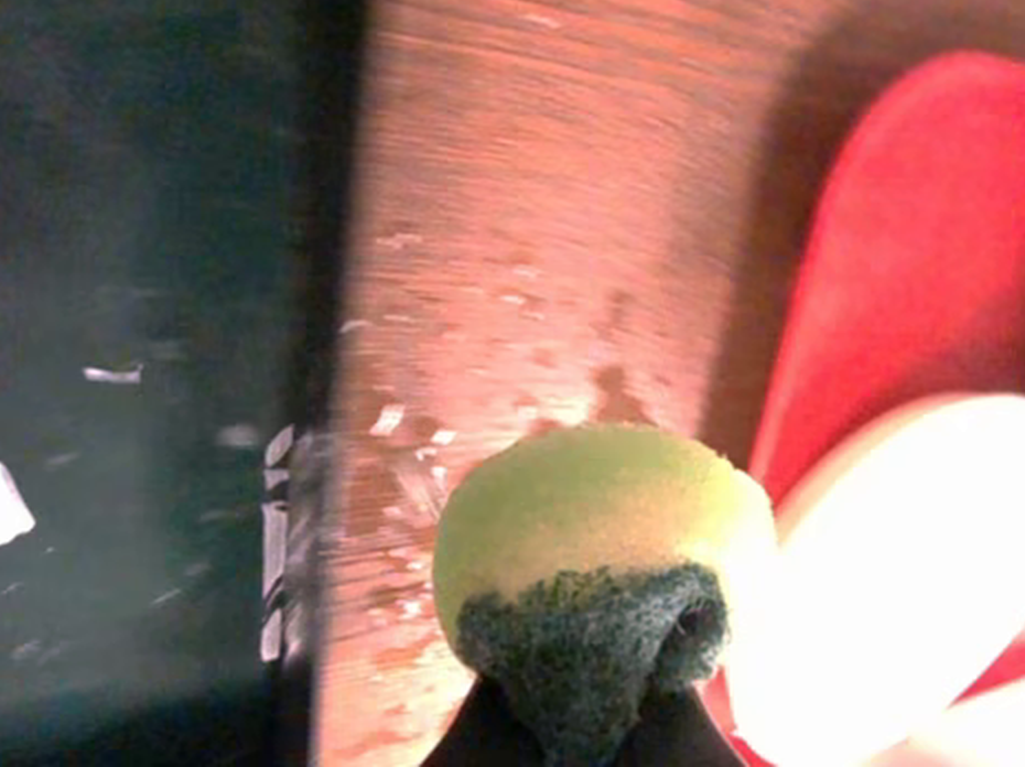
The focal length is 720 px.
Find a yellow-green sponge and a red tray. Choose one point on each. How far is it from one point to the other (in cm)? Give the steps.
Yellow-green sponge: at (600, 558), depth ≈ 7.2 cm
Red tray: at (920, 236), depth ≈ 24.5 cm
Difference in the image plane ≈ 12.9 cm
Depth difference = 24.5 − 7.2 = 17.3 cm
Total distance = √(difference in the image plane² + depth difference²) = √(12.9² + 17.3²) = 21.6 cm
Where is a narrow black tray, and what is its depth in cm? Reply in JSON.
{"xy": [82, 305], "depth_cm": 15.0}
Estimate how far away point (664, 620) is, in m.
0.072
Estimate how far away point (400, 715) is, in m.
0.235
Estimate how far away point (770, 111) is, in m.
0.203
